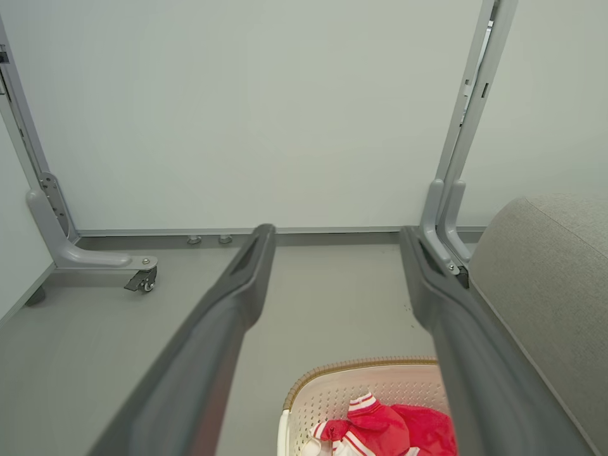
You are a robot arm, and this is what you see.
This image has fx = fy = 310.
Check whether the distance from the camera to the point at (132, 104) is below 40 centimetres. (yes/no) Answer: No.
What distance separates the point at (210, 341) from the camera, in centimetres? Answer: 6.8 centimetres.
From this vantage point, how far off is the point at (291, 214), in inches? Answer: 33.3 inches.
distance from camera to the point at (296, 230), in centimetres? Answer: 87.4 centimetres.
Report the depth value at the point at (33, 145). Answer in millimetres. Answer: 670 millimetres.
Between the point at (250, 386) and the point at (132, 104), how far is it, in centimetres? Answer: 61.1 centimetres.
